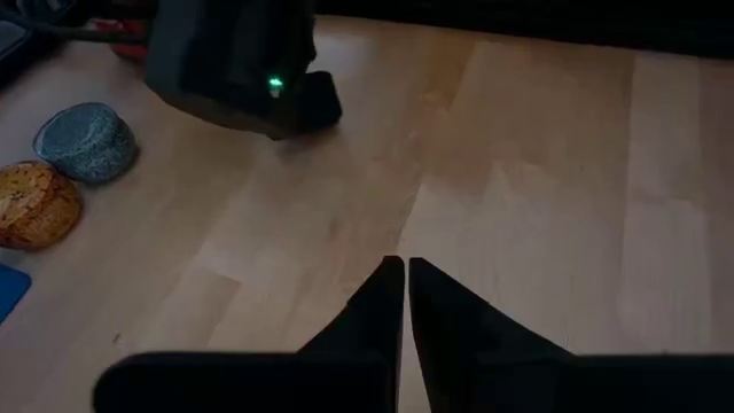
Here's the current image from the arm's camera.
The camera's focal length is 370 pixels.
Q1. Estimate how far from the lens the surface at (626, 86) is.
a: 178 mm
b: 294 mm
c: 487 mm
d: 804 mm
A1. b: 294 mm

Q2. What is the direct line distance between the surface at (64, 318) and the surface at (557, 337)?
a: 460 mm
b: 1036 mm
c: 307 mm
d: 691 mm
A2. c: 307 mm

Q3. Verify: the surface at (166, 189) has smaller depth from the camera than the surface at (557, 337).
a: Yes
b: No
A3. b: No

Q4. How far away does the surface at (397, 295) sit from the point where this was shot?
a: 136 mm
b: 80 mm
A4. b: 80 mm

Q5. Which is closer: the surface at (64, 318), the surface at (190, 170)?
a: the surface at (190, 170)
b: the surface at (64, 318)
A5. b: the surface at (64, 318)

